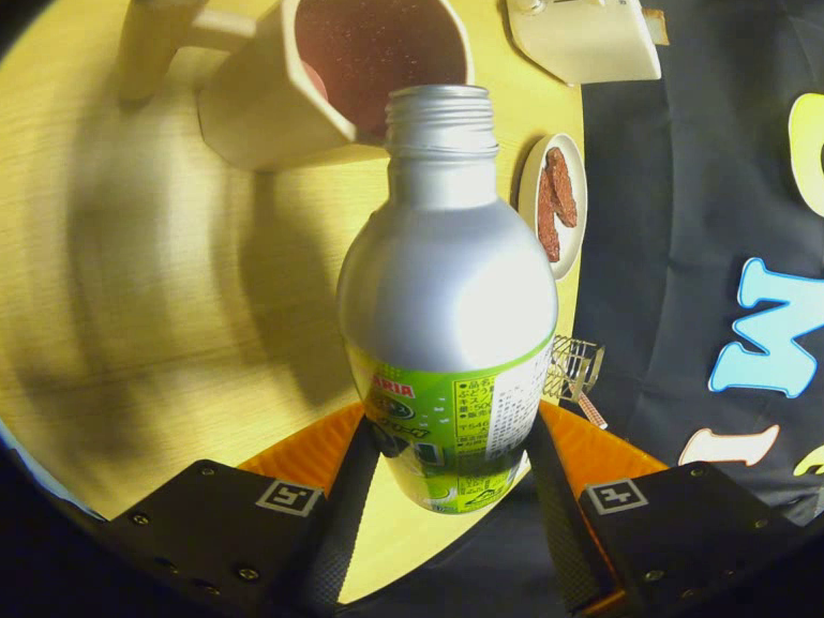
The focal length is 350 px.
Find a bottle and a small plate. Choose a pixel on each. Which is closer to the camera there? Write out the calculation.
Bottle: pixel (447, 297), depth ≈ 7.6 cm
Small plate: pixel (527, 195), depth ≈ 40.3 cm
Depths: 7.6 < 40.3
Answer: bottle
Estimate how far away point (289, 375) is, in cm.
21.3
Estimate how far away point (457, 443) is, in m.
0.095
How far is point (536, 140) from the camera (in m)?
0.428
